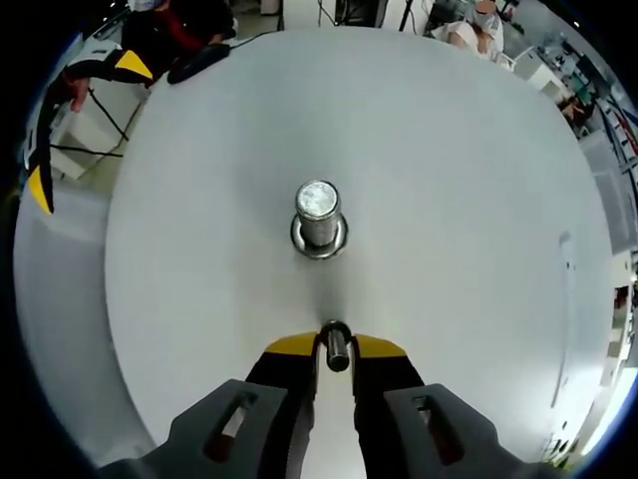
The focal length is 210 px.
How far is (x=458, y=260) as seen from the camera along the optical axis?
14.7 cm

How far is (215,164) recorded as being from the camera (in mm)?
162

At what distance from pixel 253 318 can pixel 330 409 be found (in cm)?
9.1

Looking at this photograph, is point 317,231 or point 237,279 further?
point 237,279

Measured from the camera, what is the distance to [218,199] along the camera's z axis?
0.510ft

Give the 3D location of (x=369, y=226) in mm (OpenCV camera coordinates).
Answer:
(31, -13, 152)

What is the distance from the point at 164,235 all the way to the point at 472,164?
0.303 metres

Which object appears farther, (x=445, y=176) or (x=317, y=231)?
(x=445, y=176)

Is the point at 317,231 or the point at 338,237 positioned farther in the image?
the point at 338,237

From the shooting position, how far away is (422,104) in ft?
0.598

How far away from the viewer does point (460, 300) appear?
5.54 inches

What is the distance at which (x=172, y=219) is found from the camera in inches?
5.99

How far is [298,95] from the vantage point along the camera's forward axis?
0.591ft

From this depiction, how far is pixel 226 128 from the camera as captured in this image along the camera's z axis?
17.1 cm

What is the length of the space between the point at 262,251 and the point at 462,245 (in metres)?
0.158

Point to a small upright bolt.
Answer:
(336, 345)

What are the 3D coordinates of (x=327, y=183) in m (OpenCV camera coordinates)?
(0.000, -0.025, 0.085)

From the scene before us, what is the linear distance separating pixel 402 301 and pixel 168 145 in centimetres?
28.0
